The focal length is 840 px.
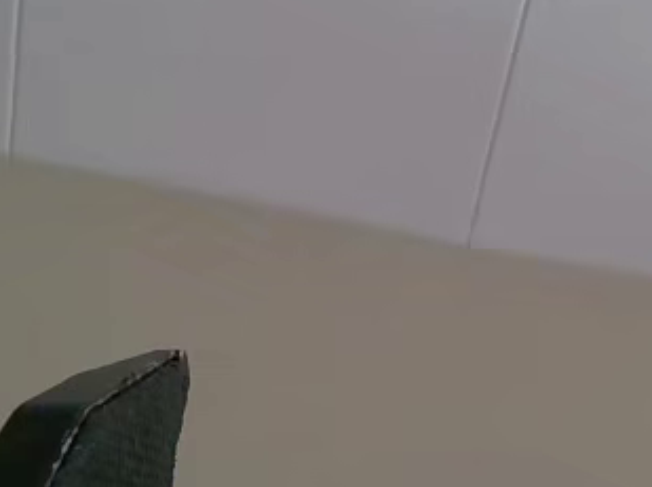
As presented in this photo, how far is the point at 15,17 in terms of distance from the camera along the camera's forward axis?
0.66 metres

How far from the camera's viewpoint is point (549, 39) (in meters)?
0.65

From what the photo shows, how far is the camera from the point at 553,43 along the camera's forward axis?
649 millimetres

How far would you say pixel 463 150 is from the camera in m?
0.68

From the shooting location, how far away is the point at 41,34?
25.98 inches

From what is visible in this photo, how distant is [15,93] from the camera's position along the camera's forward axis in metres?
0.68

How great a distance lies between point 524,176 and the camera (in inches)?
26.79

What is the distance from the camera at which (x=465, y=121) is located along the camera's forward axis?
2.196 feet
